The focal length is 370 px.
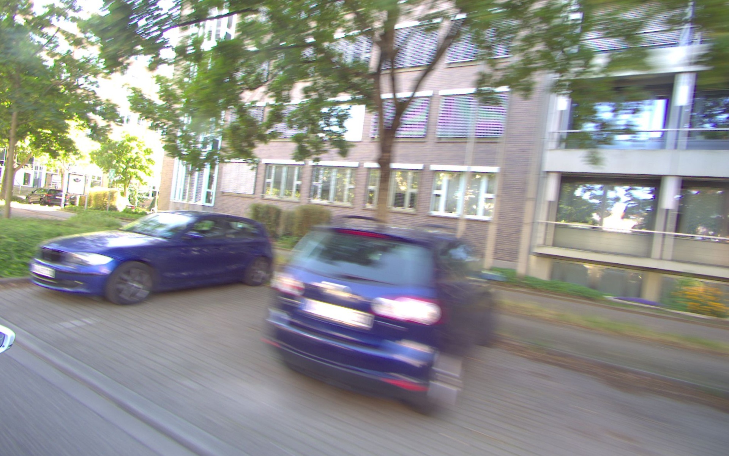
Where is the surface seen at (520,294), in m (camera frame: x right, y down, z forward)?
(4.35, 1.51, 10.55)

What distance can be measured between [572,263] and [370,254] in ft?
49.6

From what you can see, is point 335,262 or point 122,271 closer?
point 335,262

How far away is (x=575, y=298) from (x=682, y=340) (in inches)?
147

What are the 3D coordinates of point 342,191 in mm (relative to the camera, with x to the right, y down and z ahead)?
(-1335, -2530, 21260)

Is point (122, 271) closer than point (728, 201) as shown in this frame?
Yes

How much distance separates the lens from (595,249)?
1529cm

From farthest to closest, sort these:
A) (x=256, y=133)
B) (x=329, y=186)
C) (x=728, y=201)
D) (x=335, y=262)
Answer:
1. (x=329, y=186)
2. (x=728, y=201)
3. (x=256, y=133)
4. (x=335, y=262)

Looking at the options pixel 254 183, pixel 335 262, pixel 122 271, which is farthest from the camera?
pixel 254 183

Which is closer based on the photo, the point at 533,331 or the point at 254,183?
the point at 533,331

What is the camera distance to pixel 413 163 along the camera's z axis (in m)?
19.0

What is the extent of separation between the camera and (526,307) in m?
8.12

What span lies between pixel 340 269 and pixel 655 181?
1628 cm

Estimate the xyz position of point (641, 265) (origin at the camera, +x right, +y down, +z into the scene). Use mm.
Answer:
(9909, 923, 13502)

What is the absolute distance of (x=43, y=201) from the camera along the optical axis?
1217 inches

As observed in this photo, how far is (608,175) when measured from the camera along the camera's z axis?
14958mm

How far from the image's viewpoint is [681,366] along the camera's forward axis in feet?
17.2

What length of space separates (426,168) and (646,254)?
31.8 feet

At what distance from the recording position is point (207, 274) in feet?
21.3

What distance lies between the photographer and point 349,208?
2076cm

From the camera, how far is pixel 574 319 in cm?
742

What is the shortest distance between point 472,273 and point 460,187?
1456cm

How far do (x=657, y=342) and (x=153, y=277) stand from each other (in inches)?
327
